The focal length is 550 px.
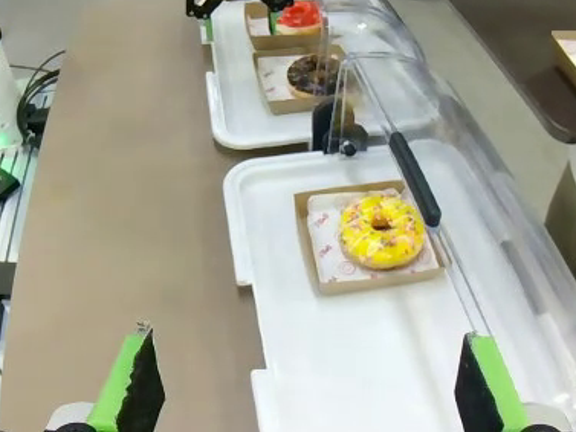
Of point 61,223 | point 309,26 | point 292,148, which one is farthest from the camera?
point 309,26

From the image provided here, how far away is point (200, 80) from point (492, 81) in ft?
6.297

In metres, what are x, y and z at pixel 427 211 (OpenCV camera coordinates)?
(0.098, -0.003, 0.383)

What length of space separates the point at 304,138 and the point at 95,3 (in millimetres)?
629

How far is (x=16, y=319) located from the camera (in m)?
0.549

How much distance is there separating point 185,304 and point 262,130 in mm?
278

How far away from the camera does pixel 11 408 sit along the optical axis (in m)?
0.479

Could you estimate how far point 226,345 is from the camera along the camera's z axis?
0.534 meters

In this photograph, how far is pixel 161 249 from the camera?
61.5cm

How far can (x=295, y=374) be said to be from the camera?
0.504 m

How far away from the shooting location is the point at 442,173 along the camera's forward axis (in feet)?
1.404

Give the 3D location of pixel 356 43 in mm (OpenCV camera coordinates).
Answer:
(76, -189, 588)

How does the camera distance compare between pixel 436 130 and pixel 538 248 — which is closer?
pixel 538 248

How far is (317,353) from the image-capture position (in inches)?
20.49

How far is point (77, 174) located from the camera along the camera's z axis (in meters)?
0.700

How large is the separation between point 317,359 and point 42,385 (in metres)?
0.273

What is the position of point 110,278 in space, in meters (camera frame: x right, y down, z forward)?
(-0.194, 0.070, 0.588)

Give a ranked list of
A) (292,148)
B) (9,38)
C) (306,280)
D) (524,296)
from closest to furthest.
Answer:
(524,296), (306,280), (292,148), (9,38)

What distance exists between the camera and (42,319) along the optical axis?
0.551m

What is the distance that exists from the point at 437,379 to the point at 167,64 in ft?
2.117

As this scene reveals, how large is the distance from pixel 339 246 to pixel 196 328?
18.0 centimetres

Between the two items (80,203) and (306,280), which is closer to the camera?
(306,280)

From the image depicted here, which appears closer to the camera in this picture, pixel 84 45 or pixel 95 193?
pixel 95 193
